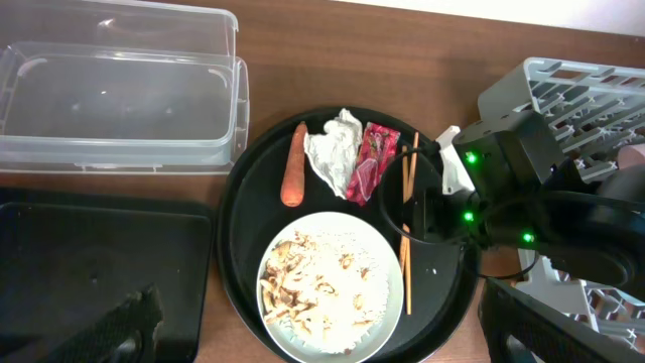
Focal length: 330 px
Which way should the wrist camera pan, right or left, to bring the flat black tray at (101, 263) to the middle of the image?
left

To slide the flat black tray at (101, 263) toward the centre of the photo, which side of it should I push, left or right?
left

